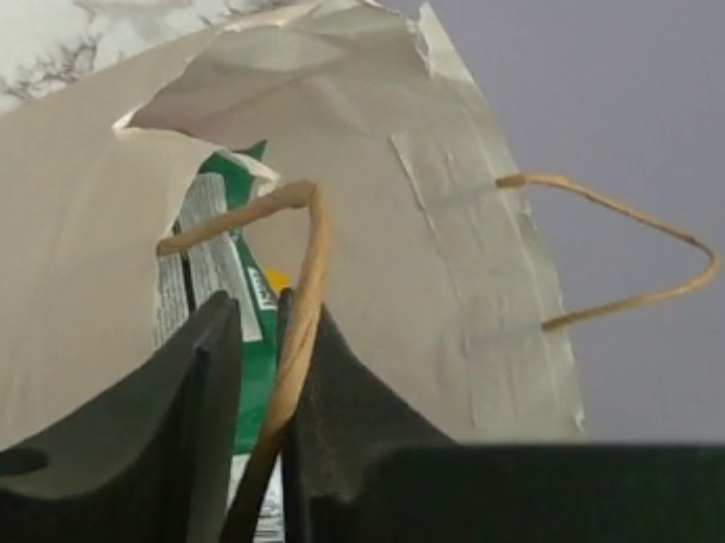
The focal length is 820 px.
depth of point [558, 349] relative to point [531, 472], how much more
Tell me briefly. Just about 34.6 centimeters.
What's the distance to point [514, 357] from the camera position? Tell me briefly. Looks like 38.7 centimeters.
Between point [554, 533] and point [514, 357], what's the distance? Tell me briefly. Approximately 36.1 centimeters.
Please tell me the depth of point [214, 535] as seen from the camera. Tell me briefly. Roughly 12.0 centimeters from the viewpoint.
If I'm looking through this camera, how far away is point [516, 367]? Tell me briefly. About 38.6 centimeters from the camera.
